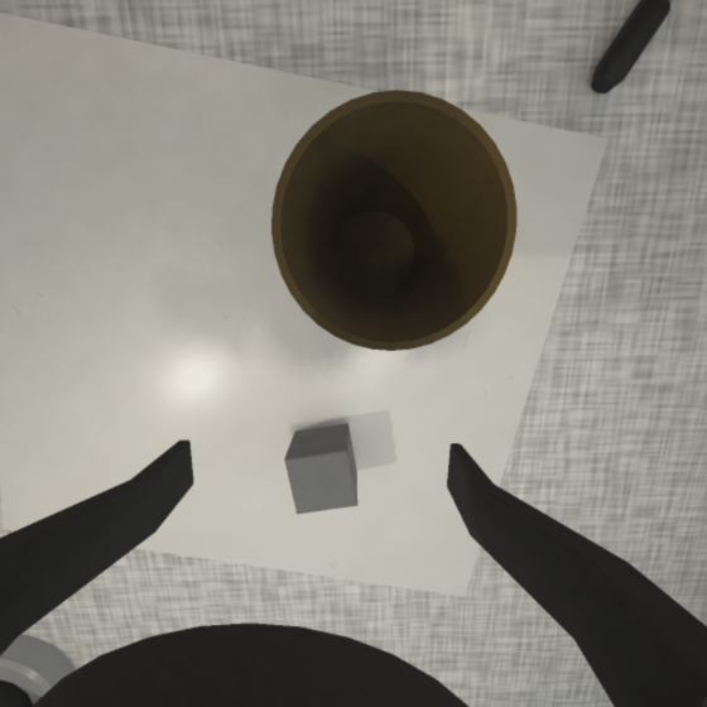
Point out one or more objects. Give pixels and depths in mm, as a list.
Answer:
- block (322, 469): 201 mm
- plug (629, 44): 172 mm
- cup (394, 220): 202 mm

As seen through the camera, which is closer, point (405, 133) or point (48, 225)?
point (405, 133)

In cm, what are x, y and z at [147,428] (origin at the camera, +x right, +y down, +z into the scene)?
(-14.9, 5.4, 23.7)

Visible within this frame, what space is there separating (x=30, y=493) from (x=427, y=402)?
1.003 feet

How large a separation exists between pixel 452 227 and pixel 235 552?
279 mm

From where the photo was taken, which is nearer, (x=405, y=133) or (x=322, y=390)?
(x=405, y=133)

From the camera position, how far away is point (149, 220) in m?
0.206

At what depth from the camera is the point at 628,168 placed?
201mm

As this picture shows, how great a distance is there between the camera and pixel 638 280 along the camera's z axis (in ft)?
0.708

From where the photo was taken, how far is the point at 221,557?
0.859 ft

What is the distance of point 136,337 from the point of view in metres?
0.222

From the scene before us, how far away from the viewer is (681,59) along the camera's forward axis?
0.188 metres

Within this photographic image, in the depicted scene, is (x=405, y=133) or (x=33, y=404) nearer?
(x=405, y=133)

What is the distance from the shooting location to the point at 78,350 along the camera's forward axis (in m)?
0.224

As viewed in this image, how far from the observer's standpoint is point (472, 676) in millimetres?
292

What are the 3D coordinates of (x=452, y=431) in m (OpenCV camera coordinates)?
(0.072, 0.056, 0.238)

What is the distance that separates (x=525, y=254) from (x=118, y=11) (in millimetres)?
275

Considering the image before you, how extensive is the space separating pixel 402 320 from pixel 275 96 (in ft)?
0.518
